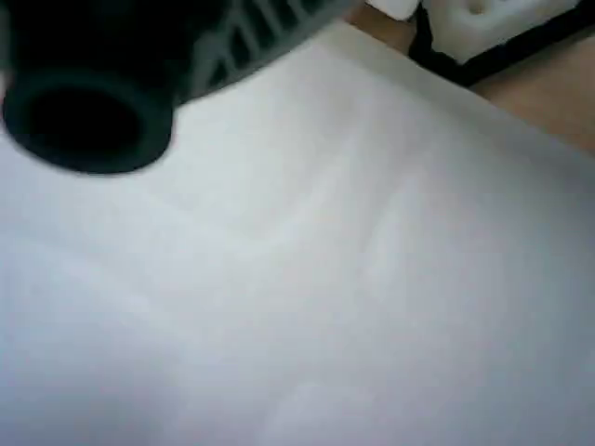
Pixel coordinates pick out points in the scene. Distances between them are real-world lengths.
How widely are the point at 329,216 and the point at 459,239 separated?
66 mm

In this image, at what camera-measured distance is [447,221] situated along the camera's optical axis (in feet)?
0.678

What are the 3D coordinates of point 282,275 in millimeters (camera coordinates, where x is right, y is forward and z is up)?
(-5, 215, -30)

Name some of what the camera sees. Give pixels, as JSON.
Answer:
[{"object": "black sleeve", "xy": [89, 116]}]

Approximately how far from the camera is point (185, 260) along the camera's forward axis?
21.1cm

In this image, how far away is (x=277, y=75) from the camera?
0.595 feet

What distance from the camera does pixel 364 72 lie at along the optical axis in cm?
18.2

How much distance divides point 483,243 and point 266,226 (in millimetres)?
109

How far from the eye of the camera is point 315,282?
0.217 m

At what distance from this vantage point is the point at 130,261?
0.210 metres

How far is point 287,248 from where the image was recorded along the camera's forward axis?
0.688 feet

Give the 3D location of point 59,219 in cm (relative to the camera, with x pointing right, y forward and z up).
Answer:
(-11.0, 20.1, -0.2)

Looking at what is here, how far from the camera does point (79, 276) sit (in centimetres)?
21.2

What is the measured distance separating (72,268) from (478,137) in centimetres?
20.3

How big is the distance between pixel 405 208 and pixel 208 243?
0.321ft
